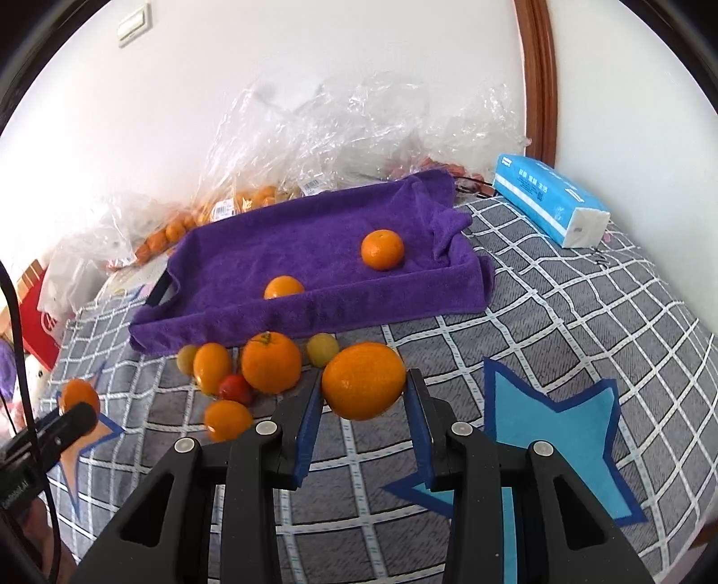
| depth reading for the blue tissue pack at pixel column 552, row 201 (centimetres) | 23.9 |
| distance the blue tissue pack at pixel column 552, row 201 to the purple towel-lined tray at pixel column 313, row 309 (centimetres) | 27.5 |
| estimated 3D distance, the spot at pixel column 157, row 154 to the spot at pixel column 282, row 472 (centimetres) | 61.1 |
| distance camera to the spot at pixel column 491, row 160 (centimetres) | 40.6 |
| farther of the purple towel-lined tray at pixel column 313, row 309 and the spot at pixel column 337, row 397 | purple towel-lined tray at pixel column 313, row 309 |
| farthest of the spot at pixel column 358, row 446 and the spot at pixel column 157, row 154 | spot at pixel column 157, row 154 |
